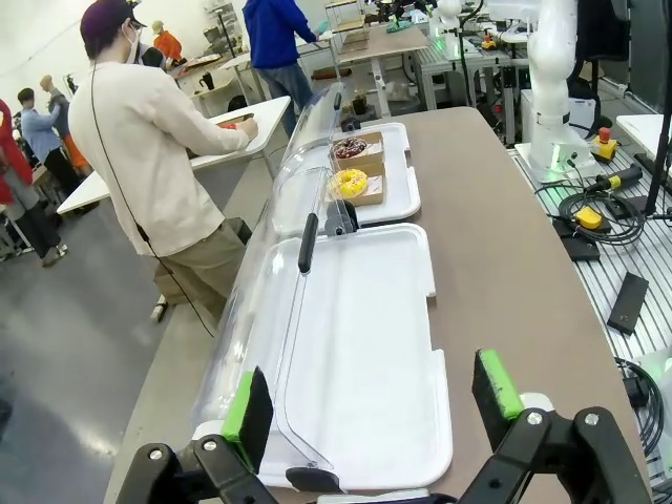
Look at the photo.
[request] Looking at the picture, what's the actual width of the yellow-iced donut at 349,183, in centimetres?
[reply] The yellow-iced donut at 349,183: about 6.4 cm.
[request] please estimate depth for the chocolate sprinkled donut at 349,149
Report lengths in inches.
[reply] About 37.0 in.
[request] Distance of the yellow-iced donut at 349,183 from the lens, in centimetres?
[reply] That's 82.6 cm.
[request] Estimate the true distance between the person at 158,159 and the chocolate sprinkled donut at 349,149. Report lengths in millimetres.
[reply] Somewhere around 495 mm.
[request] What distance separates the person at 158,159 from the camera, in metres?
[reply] It's 0.887 m away.
